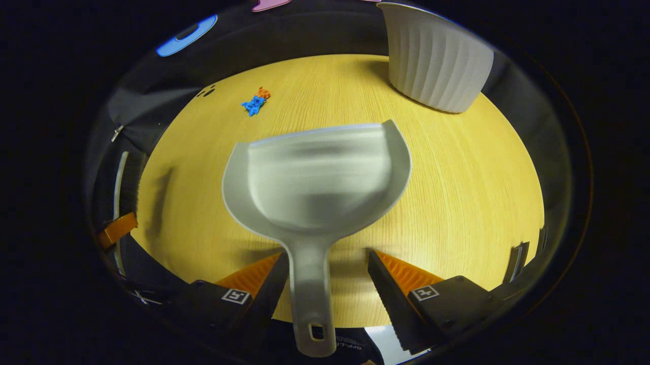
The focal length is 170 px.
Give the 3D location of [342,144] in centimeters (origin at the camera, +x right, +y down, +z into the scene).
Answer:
(1.9, -5.7, 18.6)

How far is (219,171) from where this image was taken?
20.9 centimetres

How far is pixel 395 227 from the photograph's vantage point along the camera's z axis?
15.0 centimetres

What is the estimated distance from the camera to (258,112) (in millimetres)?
251

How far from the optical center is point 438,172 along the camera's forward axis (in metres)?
0.166

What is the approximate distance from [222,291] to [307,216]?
11.7 cm

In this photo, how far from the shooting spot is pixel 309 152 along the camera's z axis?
0.620ft

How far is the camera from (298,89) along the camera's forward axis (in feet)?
0.875

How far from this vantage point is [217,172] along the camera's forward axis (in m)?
0.210

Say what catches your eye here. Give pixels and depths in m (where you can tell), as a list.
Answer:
- broom [127, 182]
- garbage bin [436, 61]
- trash [255, 101]: 0.241 m
- dustpan [317, 185]: 0.175 m

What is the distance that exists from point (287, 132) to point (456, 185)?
0.802 feet

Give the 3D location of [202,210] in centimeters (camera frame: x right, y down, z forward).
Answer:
(-18.2, 4.0, 18.7)

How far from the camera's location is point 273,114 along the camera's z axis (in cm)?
24.2

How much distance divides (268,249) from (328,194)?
9.6 cm

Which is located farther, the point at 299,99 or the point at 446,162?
the point at 299,99

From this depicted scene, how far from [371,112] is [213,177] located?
0.269 meters

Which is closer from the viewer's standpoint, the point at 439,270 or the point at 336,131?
the point at 439,270

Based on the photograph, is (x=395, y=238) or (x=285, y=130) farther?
(x=285, y=130)
